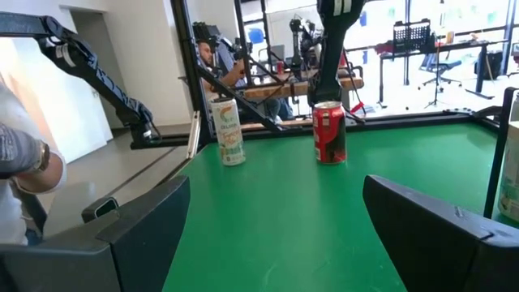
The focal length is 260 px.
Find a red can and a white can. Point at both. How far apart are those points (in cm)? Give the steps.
Red can: pixel (328, 114), depth ≈ 52.5 cm
White can: pixel (225, 118), depth ≈ 60.4 cm
Difference in the image plane ≈ 21.5 cm
Depth difference = 60.4 - 52.5 = 7.9 cm
Total distance = √(difference in the image plane² + depth difference²) = √(21.5² + 7.9²) = 22.9 cm
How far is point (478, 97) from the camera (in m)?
3.209
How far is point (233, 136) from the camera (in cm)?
62.0
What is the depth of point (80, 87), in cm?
368.3
